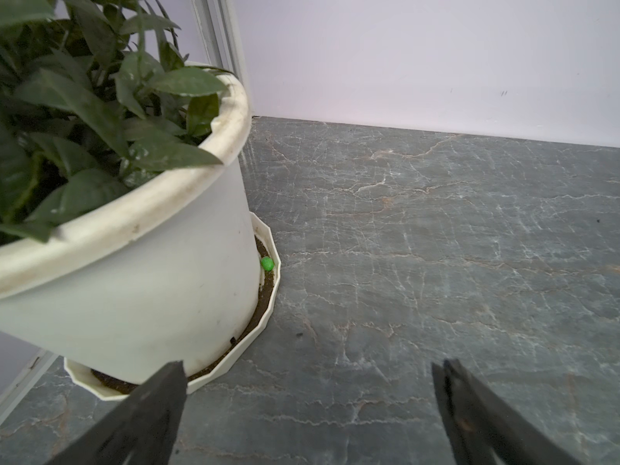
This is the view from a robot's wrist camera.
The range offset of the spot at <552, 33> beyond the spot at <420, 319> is 10.4 centimeters.
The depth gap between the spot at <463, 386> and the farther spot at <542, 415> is 7.3 centimeters.
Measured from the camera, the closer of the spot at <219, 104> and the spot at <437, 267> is the spot at <219, 104>.
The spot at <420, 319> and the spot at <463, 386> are 11.9 centimeters apart.
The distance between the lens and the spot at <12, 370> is 18.8 centimeters.
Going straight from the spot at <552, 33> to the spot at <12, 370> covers 59.5 centimeters.
